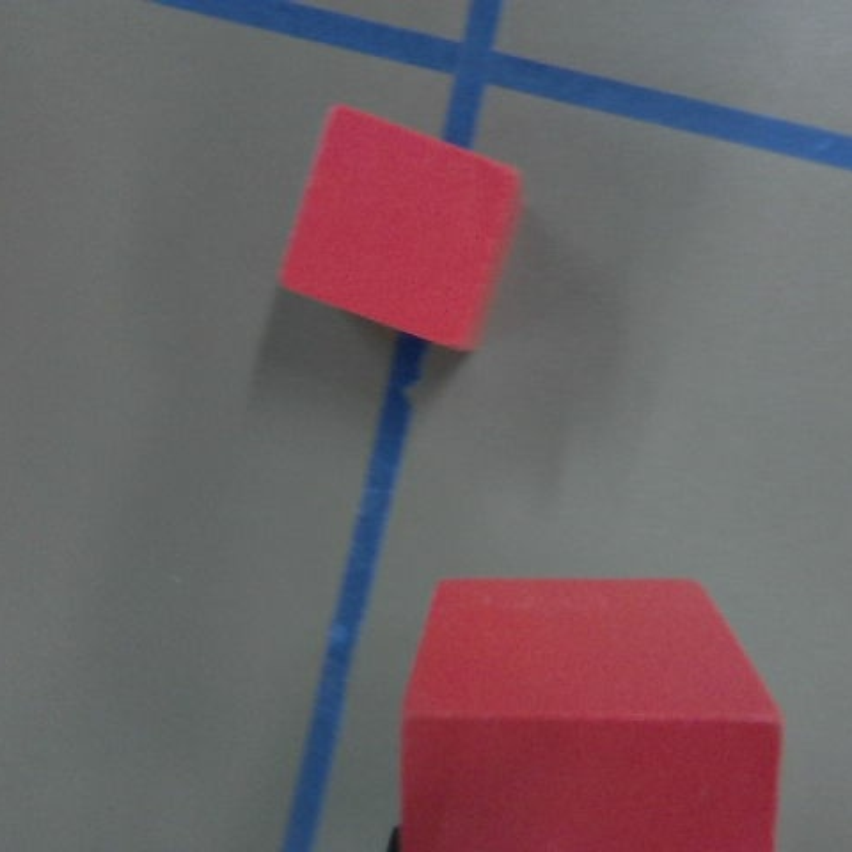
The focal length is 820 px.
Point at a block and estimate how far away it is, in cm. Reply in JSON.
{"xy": [586, 714], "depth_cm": 10.7}
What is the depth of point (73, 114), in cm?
26.1
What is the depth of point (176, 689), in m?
0.276
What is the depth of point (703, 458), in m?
0.261
